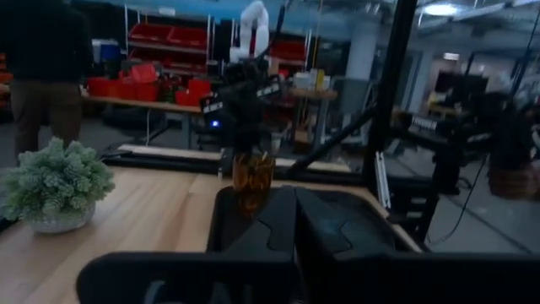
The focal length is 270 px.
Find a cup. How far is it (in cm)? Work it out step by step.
Position in the image: (254, 167)
Endpoints: (250, 217), (254, 156)
Span in the image = √((254 − 250)² + (217 − 156)²) = 61 px
True span ≈ 12.7 cm
Distance from the camera = focal length × true span ÷ span in the image = 270 × 12.7 ÷ 61 = 56.2 cm
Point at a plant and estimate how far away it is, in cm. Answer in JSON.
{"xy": [61, 180], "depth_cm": 39.5}
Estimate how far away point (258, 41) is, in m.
2.02
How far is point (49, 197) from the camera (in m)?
0.39
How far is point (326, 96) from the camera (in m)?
2.13
